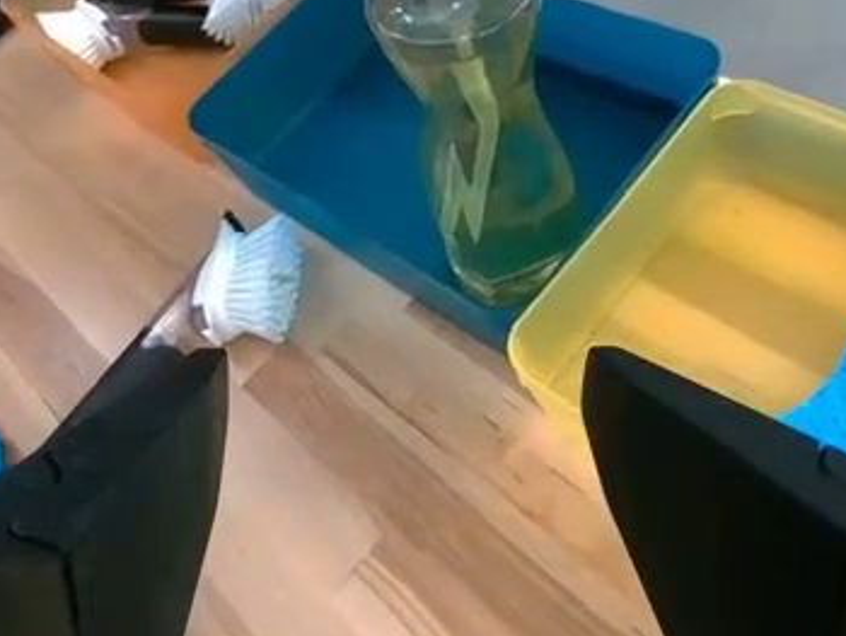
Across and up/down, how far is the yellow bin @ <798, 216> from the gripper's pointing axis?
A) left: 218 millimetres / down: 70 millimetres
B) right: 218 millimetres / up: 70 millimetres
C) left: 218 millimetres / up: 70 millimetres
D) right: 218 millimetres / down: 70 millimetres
D) right: 218 millimetres / down: 70 millimetres
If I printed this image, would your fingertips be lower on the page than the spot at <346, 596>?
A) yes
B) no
B) no
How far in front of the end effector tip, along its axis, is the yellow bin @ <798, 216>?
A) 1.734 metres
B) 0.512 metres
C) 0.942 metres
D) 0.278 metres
D) 0.278 metres
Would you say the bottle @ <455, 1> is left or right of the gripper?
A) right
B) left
A) right
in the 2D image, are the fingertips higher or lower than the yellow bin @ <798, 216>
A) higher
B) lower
B) lower
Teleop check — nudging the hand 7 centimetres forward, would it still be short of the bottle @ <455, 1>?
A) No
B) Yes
B) Yes
